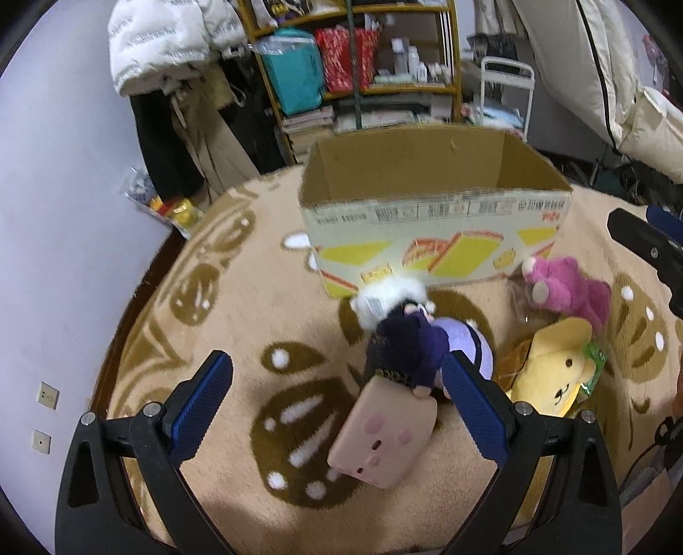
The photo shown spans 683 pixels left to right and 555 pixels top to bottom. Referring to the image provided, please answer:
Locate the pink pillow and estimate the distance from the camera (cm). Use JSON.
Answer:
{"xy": [384, 440], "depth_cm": 13.2}

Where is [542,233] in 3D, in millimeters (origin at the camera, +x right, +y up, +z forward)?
(196, 43, 193)

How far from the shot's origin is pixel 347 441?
5.35 inches

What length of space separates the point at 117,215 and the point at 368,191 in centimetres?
102.4

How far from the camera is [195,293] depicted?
12.65 inches

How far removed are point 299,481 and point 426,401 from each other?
0.427ft

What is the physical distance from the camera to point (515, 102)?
2.375 ft

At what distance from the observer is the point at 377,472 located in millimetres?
131

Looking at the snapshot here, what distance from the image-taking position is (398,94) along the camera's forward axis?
30.72 inches

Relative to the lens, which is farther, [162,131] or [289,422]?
[162,131]

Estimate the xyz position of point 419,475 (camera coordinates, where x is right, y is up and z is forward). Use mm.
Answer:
(66, -159, 161)

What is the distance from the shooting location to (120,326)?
80.7 cm

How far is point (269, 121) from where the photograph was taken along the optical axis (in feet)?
2.98

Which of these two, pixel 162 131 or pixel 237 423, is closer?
pixel 237 423

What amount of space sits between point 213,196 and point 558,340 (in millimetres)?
1137

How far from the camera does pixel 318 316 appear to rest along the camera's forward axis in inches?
10.06

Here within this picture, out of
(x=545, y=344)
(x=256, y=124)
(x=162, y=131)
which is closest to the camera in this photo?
(x=545, y=344)

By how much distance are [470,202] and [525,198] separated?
0.172 feet
